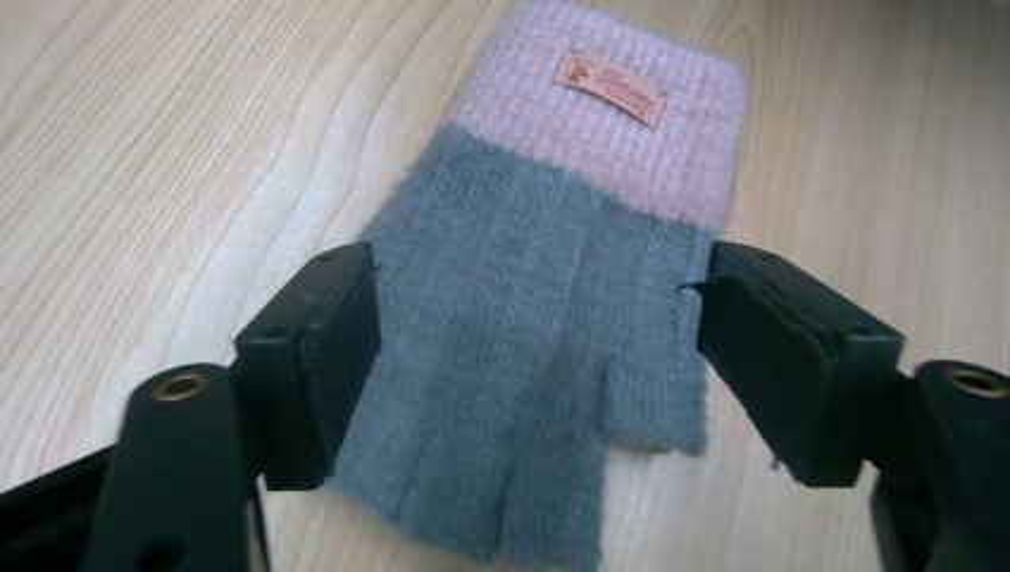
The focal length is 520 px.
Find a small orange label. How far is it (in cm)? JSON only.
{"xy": [611, 86], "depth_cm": 14.4}
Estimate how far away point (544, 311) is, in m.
0.140
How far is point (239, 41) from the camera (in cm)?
18.3
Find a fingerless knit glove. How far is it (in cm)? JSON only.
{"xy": [560, 346], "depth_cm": 13.9}
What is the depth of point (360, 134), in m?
0.176
